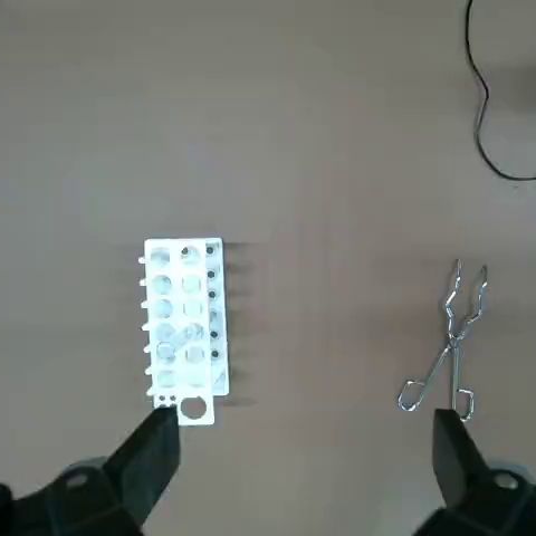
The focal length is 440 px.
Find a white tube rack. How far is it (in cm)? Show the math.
Position in the image: (187, 315)
Edges: (181, 238), (189, 425)
Size in pixels = sqrt((189 - 181)**2 + (425 - 238)**2) = 187 px
Physical size ~ 22.5 cm
Depth = focal length * physical size / size in pixels = 440 * 22.5 / 187 = 52.9 cm
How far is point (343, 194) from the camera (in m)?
0.588
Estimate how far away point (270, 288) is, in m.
0.599
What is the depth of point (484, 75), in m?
0.577
